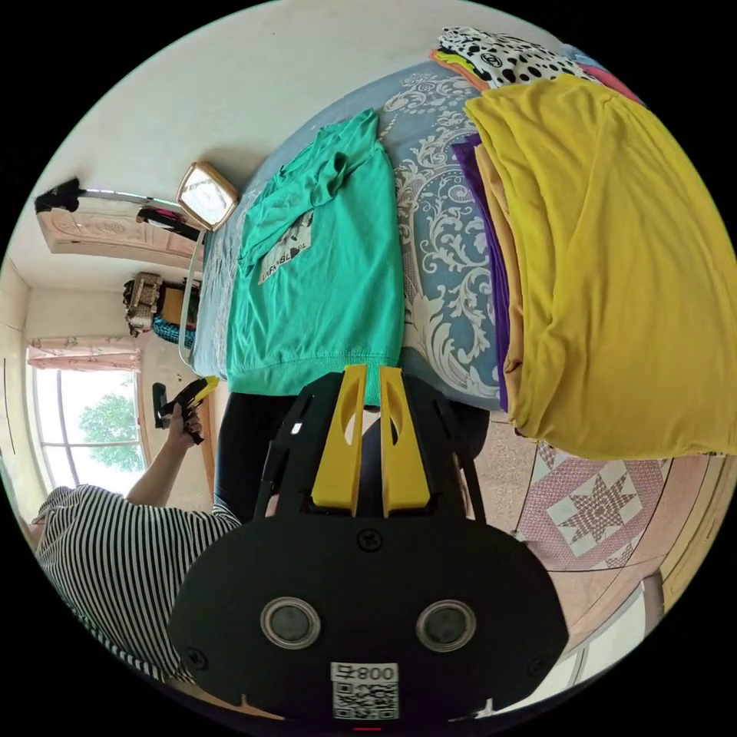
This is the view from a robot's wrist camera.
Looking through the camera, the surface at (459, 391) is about 9.4 inches away.
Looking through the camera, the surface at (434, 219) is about 9.6 inches away.
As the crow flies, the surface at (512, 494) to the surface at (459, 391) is 29.1 inches.
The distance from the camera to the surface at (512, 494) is 25.3 inches.
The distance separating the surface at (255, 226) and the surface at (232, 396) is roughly 22.3 inches.
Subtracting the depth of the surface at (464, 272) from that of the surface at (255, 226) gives 13.6 inches.
